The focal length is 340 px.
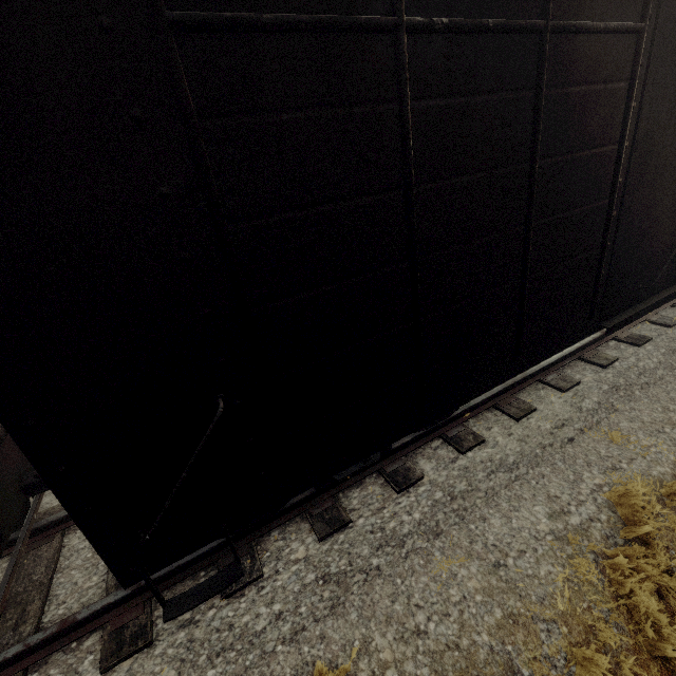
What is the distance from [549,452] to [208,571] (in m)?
4.27

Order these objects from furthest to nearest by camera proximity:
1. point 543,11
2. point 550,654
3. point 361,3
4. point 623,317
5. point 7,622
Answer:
1. point 623,317
2. point 7,622
3. point 550,654
4. point 543,11
5. point 361,3

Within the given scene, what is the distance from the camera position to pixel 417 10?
2.04 meters

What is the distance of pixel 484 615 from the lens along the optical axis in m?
2.97

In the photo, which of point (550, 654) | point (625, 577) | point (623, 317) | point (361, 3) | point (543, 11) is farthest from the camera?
point (623, 317)

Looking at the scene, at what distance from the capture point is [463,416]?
16.0 ft

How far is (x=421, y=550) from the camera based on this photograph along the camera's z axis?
3527 millimetres

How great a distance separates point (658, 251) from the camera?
14.5ft

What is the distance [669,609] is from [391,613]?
8.34 feet

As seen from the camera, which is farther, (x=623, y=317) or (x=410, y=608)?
(x=623, y=317)

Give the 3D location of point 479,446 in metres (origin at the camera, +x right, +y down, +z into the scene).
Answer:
(1.86, 1.43, 4.46)

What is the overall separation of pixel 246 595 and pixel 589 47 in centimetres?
572

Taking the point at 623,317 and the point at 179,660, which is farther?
the point at 623,317

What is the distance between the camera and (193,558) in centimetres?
345

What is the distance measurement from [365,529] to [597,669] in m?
2.08

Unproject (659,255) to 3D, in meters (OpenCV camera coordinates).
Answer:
(4.25, -1.10, 4.46)

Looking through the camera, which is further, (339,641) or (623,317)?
(623,317)

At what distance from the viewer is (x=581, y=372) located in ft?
18.1

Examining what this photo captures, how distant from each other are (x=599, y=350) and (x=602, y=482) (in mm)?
2997

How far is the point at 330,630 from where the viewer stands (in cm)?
304

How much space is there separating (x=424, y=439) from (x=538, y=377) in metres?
2.33

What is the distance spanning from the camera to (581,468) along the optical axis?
4.10 meters

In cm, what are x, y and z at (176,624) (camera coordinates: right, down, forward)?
(-149, 265, 313)
